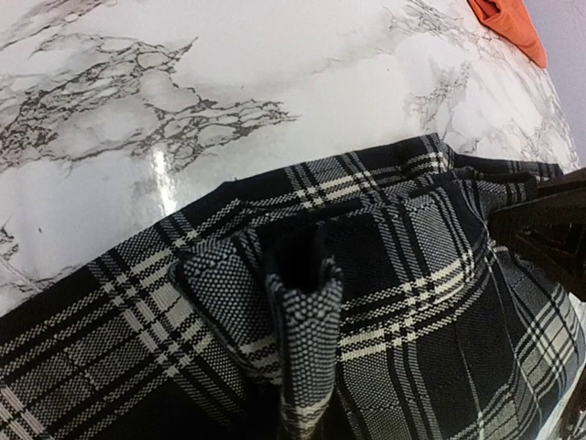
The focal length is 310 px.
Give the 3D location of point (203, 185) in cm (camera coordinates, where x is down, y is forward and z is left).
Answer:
(-1.5, 10.8, 3.5)

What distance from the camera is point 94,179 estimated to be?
91 millimetres

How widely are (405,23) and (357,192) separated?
0.154 metres

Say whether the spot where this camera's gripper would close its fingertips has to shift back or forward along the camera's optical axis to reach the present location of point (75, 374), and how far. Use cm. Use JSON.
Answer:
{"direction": "back", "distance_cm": 1.9}

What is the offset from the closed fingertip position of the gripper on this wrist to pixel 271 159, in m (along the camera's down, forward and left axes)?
(-0.080, 0.029, 0.012)

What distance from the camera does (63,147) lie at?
0.087 metres

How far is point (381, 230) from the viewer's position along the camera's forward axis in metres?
0.089

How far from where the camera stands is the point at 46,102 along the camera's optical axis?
84mm

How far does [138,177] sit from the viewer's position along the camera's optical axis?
9.8cm

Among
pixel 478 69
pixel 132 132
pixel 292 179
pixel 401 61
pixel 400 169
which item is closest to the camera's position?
pixel 132 132

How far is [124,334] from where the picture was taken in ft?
0.275

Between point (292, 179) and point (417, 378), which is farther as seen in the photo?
point (292, 179)

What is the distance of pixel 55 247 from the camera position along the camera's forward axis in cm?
8.2

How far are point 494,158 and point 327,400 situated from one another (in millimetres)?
222

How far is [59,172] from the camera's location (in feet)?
0.279

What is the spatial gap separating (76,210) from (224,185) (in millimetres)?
56

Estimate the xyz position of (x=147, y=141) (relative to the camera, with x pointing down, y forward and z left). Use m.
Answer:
(-0.031, 0.101, 0.055)

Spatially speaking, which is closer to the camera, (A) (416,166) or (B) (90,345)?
(B) (90,345)

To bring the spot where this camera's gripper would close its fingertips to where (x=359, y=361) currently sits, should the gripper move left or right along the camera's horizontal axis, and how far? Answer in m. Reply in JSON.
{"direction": "right", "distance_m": 0.017}

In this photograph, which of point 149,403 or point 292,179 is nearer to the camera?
point 149,403

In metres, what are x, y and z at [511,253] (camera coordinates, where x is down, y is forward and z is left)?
(0.014, 0.132, -0.109)

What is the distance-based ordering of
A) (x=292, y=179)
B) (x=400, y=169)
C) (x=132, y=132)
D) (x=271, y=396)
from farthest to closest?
1. (x=400, y=169)
2. (x=292, y=179)
3. (x=132, y=132)
4. (x=271, y=396)

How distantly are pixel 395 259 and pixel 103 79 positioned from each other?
0.125 metres

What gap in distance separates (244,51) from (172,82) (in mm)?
37

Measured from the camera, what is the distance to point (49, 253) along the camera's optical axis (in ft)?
0.266

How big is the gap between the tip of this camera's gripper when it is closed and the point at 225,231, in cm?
5.9

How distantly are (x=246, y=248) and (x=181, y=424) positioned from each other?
2.61 inches
